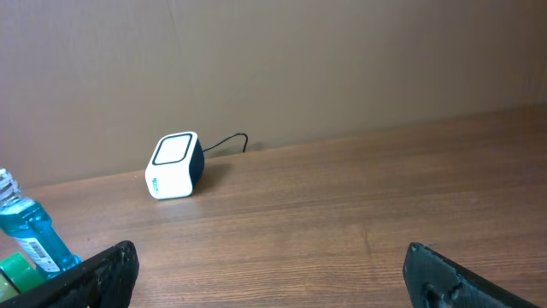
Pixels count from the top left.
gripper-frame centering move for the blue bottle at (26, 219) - left by 27.3cm; down by 12.3cm
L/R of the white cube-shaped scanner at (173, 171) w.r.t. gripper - left
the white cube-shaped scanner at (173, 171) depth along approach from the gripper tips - 37.0cm
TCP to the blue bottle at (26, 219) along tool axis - 17.3cm
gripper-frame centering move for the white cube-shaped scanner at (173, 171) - left by 17.8cm; down by 16.7cm
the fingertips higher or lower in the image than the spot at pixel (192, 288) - higher
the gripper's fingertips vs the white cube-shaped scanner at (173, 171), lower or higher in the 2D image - lower
